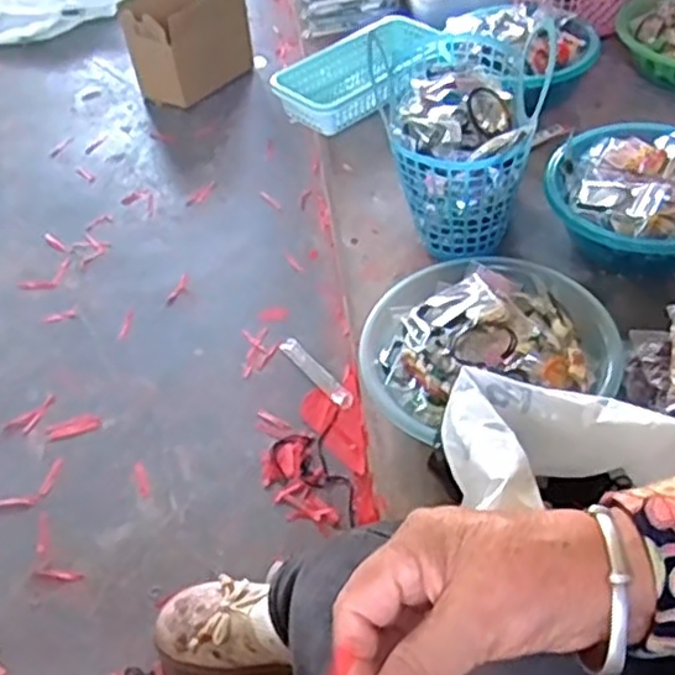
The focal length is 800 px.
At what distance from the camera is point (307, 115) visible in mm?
1151

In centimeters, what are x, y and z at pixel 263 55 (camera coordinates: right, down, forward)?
(-15.6, -60.8, 172.9)

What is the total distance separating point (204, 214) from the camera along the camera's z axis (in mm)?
1373

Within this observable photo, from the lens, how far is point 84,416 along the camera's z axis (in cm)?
106.6

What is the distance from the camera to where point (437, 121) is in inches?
33.89

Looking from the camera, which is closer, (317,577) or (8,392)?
(317,577)

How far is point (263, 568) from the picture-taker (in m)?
0.902

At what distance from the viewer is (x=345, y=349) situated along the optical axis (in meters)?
1.102

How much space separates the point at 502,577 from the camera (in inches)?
11.61

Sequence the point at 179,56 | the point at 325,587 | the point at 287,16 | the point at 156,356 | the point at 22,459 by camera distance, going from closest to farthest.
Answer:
the point at 325,587 → the point at 22,459 → the point at 156,356 → the point at 179,56 → the point at 287,16

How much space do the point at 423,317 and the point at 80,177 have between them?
0.891 meters

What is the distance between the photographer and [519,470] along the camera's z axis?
1.866ft

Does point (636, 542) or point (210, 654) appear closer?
point (636, 542)

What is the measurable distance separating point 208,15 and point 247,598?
112.6 centimetres

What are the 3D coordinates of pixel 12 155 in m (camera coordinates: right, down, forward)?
(-0.594, -0.337, 1.533)

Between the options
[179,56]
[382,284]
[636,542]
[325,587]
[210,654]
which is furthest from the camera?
[179,56]

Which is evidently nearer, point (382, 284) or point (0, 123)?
point (382, 284)

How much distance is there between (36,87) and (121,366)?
34.76 inches

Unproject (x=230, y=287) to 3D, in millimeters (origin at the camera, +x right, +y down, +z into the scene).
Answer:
(-161, -77, 1241)

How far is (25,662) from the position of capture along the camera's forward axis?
867mm

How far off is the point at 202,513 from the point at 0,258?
608 millimetres

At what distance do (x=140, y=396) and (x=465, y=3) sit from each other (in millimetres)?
797

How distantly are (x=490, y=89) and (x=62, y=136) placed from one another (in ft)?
3.194
